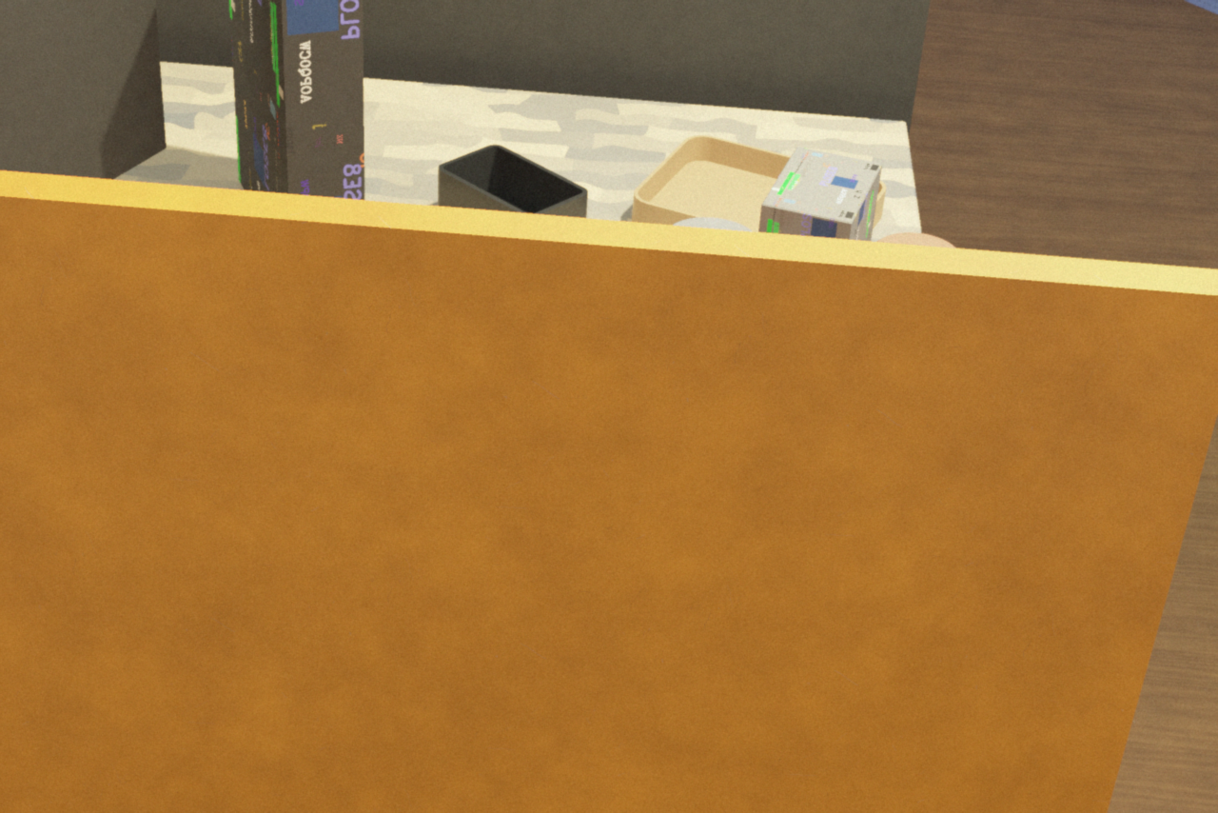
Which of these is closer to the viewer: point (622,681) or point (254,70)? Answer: point (622,681)
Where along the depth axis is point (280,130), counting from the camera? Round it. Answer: 5 feet
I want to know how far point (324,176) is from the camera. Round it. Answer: 5 feet
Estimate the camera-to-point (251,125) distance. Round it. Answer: 5 feet
